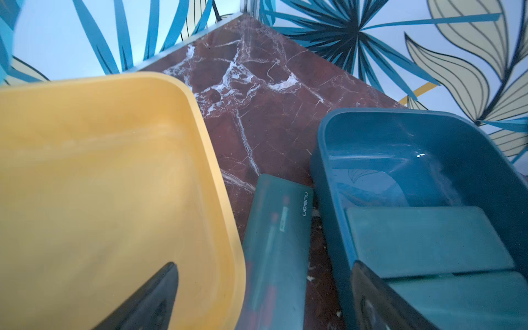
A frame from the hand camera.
Q1. my fingertips and the green pencil case at [274, 243]: how far apart?
Options: 0.068 m | 0.098 m
A1. 0.098 m

